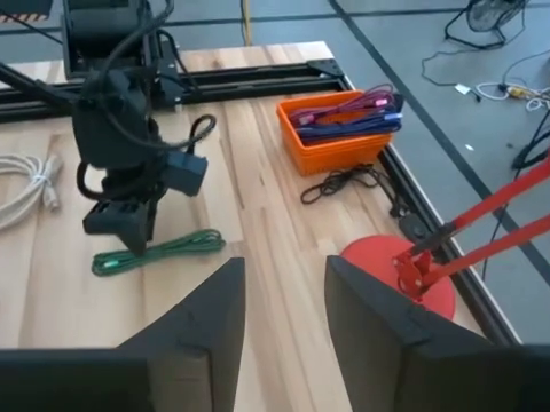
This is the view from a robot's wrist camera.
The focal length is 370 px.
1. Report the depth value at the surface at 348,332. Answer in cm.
approximately 8.8 cm
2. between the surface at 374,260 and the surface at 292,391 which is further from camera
the surface at 374,260
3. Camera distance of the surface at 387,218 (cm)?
approximately 54.9 cm
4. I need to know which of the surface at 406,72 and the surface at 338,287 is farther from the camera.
the surface at 406,72
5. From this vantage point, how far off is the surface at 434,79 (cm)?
approximately 241.6 cm
